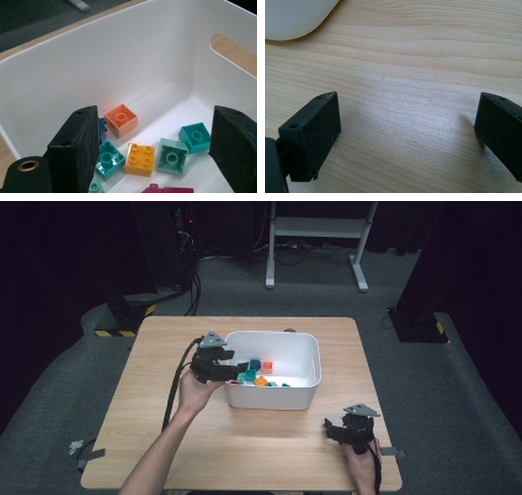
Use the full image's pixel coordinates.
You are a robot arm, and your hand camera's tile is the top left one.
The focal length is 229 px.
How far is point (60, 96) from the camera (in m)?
0.230
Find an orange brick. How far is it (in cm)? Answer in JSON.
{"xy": [121, 119], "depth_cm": 30.0}
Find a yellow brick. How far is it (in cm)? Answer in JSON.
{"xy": [140, 158], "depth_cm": 26.4}
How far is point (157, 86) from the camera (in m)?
0.353
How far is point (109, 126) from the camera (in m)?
0.298
